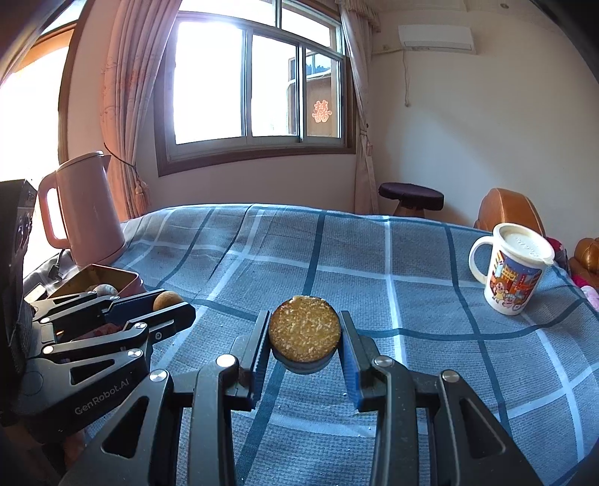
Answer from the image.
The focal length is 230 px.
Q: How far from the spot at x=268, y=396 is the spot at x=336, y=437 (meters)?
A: Roughly 0.062 meters.
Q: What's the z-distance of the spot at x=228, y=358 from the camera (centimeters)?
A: Maybe 7.8 centimeters.
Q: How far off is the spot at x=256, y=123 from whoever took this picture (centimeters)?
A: It's about 137.9 centimeters away.
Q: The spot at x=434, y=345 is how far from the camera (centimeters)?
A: Close to 18.6 centimeters.
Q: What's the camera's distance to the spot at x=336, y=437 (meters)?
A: Looks like 0.120 meters.
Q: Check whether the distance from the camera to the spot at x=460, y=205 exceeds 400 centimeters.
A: no
